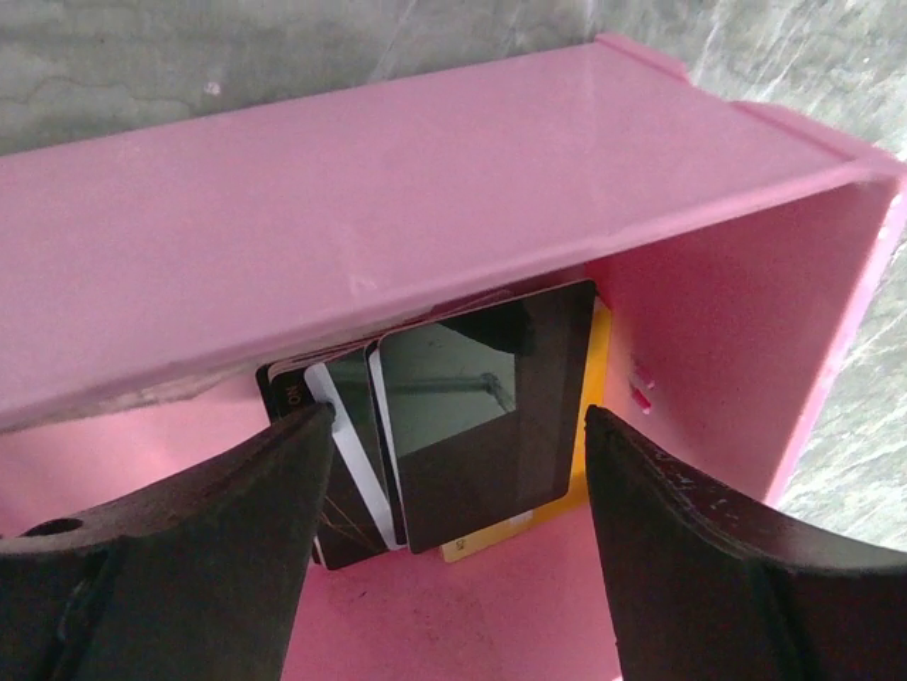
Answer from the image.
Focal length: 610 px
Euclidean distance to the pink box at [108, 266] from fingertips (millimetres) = 89
